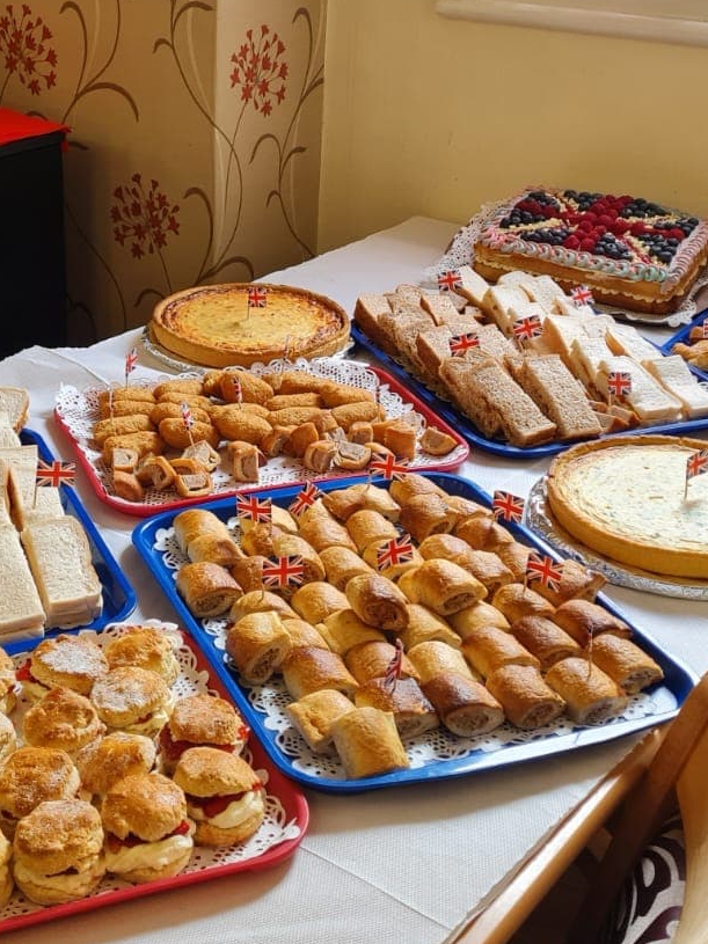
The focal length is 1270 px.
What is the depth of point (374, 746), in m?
0.955
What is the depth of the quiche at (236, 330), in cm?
175.1
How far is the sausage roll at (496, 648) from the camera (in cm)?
106.9
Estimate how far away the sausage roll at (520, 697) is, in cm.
101.1
